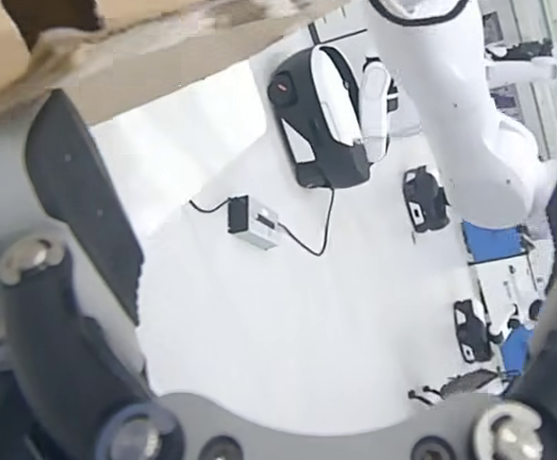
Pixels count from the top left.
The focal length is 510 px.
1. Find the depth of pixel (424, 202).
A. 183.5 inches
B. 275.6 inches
A
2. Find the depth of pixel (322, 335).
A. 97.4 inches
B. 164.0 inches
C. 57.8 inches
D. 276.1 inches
A
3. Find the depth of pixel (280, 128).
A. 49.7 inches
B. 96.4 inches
B
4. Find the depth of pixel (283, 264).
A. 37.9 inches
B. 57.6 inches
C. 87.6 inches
C
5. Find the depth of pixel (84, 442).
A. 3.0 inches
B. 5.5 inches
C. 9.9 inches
A
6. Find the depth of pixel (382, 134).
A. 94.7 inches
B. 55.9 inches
A
